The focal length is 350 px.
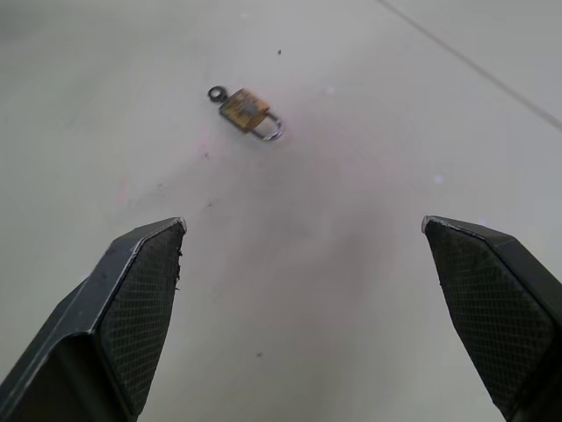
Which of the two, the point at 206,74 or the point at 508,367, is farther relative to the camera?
the point at 206,74

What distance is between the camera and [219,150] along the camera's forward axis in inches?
8.49

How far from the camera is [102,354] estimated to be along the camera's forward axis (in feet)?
0.189

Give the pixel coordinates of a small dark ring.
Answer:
[215, 92]

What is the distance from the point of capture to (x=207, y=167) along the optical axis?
20.9 centimetres

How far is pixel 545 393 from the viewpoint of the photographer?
0.197ft

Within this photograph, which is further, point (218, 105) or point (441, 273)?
point (218, 105)

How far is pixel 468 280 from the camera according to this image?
0.260ft

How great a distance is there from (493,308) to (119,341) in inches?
2.89

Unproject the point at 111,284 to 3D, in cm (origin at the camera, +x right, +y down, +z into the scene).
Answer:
(-3.0, 1.4, 6.3)

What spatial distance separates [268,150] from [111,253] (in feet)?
0.507

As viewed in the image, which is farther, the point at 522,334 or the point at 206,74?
the point at 206,74

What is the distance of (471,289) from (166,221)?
0.079 metres

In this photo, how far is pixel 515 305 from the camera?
6.4 centimetres

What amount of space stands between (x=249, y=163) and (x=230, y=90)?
6.3 centimetres

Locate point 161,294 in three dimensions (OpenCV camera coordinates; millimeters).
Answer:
(-27, 20, 81)

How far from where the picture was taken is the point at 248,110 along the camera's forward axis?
0.217 m

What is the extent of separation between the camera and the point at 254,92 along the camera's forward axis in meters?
0.238
